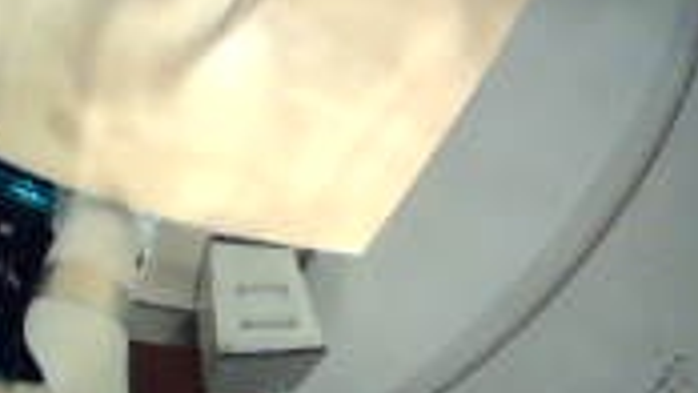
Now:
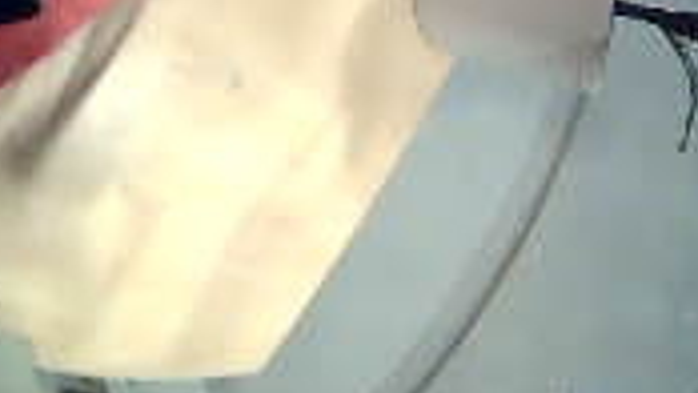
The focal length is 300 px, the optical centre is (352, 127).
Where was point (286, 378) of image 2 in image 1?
[384, 301]
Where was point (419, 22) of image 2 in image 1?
out of view
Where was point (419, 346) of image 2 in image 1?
[525, 277]
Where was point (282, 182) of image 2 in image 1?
[388, 16]
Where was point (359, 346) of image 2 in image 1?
[461, 272]
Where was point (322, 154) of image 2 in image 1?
out of view
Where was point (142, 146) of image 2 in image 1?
out of view
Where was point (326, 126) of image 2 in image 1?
out of view
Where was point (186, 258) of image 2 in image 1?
[290, 84]
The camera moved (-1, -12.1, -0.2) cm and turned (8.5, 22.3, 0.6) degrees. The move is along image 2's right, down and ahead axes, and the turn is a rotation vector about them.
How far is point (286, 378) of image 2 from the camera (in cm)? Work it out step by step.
Same point in image 1: (384, 301)
Lens distortion: too large to triangulate
Depth ≈ 80.2 cm
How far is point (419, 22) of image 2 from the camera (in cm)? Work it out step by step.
Same point in image 1: out of view, so can't triangulate
Depth ≈ 34.6 cm
